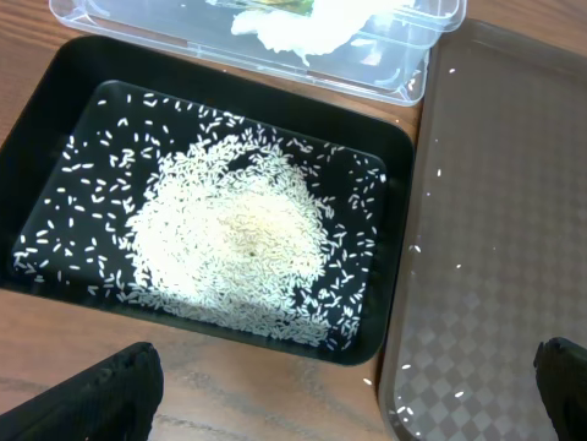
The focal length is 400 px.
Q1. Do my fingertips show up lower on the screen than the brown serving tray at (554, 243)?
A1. Yes

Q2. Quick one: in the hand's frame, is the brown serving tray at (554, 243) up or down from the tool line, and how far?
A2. Down 10.5cm

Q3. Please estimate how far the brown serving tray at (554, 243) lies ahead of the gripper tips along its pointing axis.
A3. About 24.5cm

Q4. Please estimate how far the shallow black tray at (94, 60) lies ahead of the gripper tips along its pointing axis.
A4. About 25.2cm

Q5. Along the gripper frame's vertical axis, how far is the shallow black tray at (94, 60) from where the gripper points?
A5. Up 5.0cm

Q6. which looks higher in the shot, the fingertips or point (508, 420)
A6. The fingertips

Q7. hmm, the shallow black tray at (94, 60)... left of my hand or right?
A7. Left

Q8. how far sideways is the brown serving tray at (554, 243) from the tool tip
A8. Right 19.0cm

